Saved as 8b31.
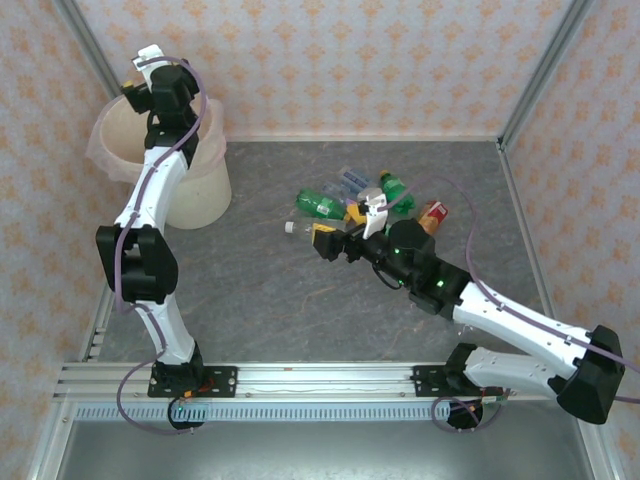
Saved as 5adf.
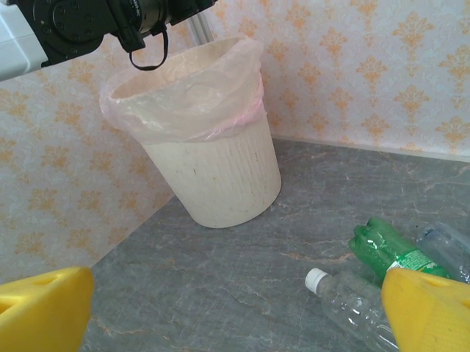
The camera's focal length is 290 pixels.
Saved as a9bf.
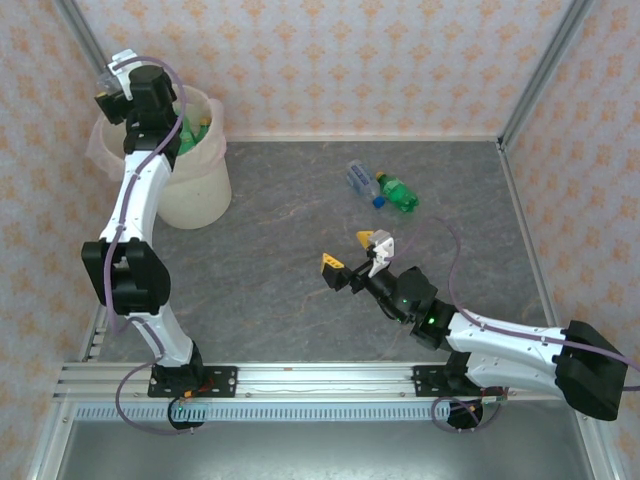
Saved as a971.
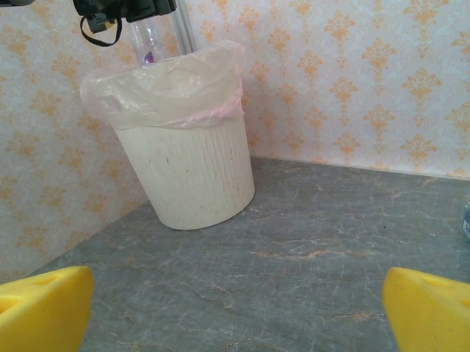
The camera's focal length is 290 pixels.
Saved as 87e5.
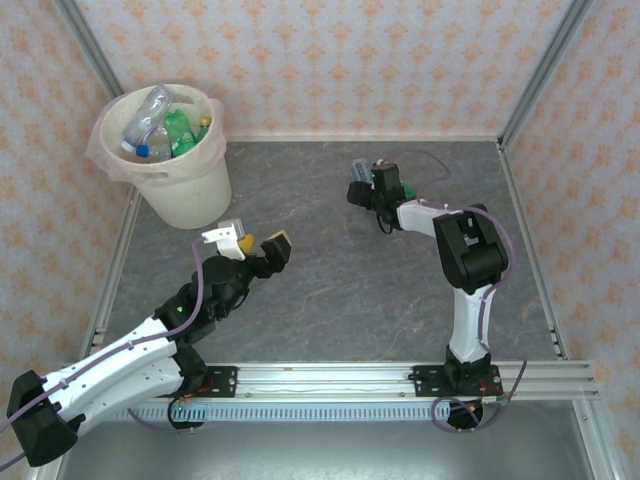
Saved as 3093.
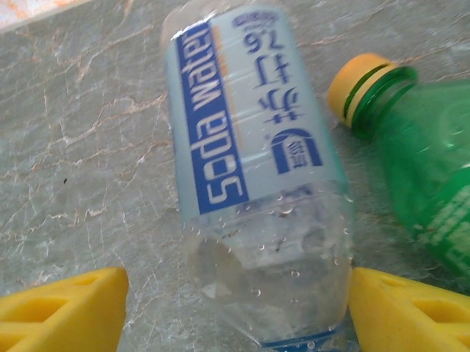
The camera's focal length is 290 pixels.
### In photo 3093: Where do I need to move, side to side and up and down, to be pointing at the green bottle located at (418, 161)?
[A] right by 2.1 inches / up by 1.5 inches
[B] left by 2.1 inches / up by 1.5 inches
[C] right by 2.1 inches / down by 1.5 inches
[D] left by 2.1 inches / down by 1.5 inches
[A]

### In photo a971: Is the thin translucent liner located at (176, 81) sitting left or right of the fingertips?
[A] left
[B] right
[A]

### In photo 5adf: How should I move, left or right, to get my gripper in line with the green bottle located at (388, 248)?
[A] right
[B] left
[A]

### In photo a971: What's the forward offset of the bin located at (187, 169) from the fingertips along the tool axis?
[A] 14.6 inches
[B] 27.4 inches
[A]

